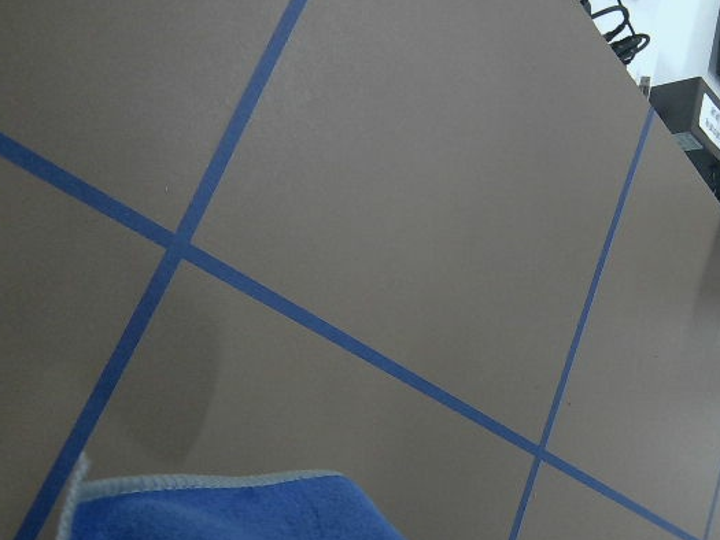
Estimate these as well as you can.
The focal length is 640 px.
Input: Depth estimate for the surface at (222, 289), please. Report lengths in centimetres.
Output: approximately 39.3cm
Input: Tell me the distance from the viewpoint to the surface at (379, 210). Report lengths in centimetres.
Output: approximately 46.8cm
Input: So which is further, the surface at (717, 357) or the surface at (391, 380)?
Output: the surface at (717, 357)
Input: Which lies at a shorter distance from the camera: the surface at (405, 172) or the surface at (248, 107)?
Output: the surface at (248, 107)
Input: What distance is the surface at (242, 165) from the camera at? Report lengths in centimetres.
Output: approximately 40.0cm
